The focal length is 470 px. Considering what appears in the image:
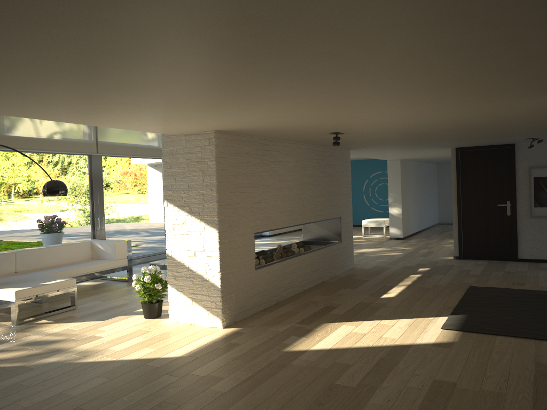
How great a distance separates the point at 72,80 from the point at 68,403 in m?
2.09

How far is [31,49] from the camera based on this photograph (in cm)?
189

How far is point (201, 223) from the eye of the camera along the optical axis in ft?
15.6

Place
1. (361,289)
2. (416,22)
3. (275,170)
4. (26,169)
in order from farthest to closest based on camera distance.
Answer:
(26,169)
(361,289)
(275,170)
(416,22)

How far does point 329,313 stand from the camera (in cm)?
508

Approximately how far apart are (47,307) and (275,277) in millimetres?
2850

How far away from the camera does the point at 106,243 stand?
7.22 metres

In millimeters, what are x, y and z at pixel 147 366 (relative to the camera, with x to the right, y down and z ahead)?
(-994, 1320, 3728)

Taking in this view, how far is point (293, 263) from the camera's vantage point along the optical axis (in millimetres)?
5997

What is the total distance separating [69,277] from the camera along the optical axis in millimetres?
6435

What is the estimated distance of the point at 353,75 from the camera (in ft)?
8.31

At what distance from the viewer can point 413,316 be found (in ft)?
15.9

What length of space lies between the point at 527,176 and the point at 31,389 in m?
7.49

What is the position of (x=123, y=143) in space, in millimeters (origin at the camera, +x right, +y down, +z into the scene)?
(-2799, -1028, 8847)

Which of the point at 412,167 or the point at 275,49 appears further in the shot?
the point at 412,167

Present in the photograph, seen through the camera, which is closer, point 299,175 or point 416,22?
point 416,22

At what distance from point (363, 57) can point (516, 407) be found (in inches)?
88.6

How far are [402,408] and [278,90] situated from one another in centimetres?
207

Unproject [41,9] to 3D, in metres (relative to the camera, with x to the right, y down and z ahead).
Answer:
(-0.73, -0.60, 1.49)

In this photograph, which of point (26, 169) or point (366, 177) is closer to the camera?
point (26, 169)

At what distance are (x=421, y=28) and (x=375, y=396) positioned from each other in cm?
229

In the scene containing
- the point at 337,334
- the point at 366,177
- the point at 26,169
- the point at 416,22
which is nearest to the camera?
the point at 416,22

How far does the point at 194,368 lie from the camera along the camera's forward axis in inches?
144
